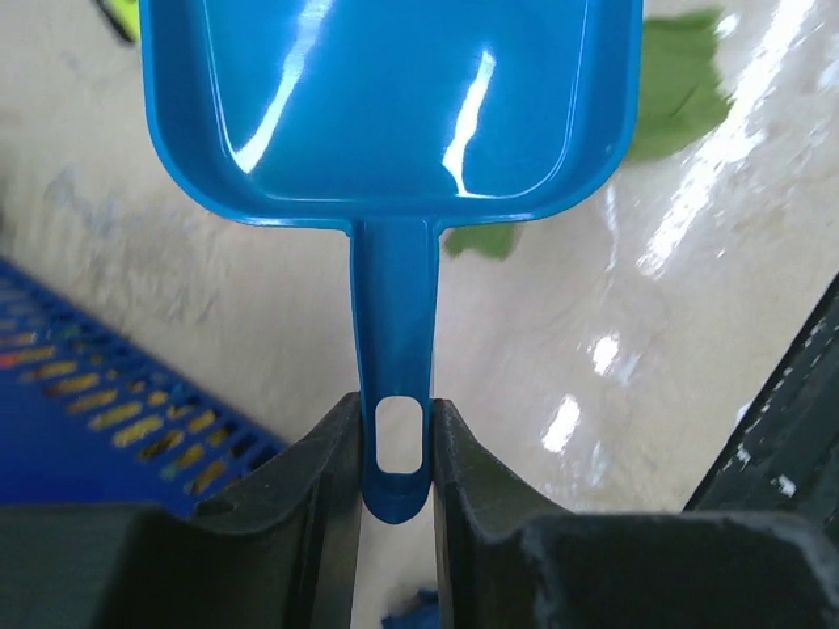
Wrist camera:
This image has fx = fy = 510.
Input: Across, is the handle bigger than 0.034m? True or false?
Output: False.
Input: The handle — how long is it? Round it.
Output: Roughly 0.08m.
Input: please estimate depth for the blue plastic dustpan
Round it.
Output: The blue plastic dustpan sits about 0.14m away.
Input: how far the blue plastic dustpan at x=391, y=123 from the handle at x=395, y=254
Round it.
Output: Around 0.04m.
